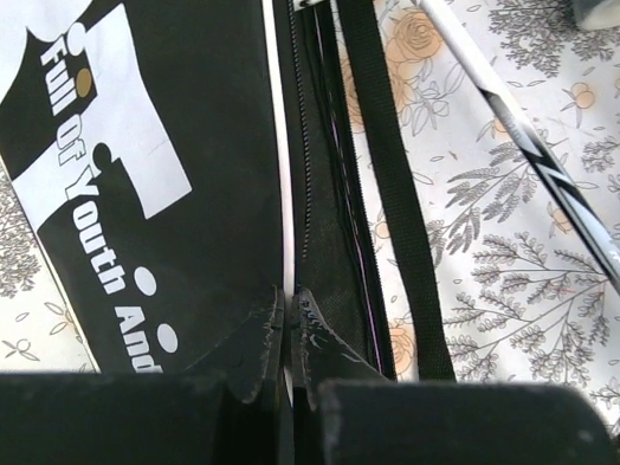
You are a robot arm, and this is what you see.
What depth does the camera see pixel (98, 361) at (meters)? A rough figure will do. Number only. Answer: 0.20
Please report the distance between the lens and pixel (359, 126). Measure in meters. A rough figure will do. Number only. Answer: 0.25
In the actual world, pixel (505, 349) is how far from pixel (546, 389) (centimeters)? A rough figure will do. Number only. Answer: 24
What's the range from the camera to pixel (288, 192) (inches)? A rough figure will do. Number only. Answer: 6
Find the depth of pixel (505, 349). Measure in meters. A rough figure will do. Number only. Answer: 0.25
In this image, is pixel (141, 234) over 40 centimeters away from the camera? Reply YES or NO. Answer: NO
